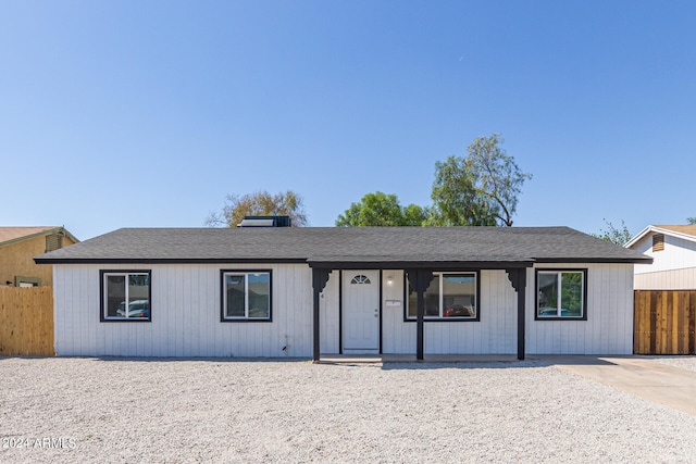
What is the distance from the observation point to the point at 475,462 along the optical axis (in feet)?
13.7

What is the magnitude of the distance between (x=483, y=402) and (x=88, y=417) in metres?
5.49

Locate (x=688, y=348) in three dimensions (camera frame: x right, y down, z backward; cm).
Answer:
(831, 284, -1028)

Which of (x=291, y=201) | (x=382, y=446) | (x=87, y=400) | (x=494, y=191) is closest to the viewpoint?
(x=382, y=446)

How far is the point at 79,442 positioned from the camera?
4.74m

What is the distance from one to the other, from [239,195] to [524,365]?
33.6 m

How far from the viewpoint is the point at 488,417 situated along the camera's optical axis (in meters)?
5.55

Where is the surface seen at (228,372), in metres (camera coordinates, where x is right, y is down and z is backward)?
(-2.35, 2.77, -8.31)

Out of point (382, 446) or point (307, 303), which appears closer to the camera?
point (382, 446)

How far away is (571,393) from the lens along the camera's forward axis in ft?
22.0

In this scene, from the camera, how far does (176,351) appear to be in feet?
33.3

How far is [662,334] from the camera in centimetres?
1032

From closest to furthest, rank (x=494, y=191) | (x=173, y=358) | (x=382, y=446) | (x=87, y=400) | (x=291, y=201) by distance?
(x=382, y=446), (x=87, y=400), (x=173, y=358), (x=494, y=191), (x=291, y=201)

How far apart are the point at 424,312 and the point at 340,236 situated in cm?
377

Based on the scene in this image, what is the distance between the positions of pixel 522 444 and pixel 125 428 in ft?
15.3

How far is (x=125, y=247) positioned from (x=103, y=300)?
4.89 feet

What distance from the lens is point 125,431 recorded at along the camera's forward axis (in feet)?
16.6

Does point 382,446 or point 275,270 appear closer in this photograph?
point 382,446

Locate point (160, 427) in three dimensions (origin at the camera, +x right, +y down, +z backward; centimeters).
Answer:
(-231, 242, -520)

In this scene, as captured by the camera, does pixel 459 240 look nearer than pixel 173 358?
No

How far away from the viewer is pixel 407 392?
6793 mm

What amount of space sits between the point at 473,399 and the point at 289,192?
34435mm

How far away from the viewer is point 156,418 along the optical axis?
5547mm
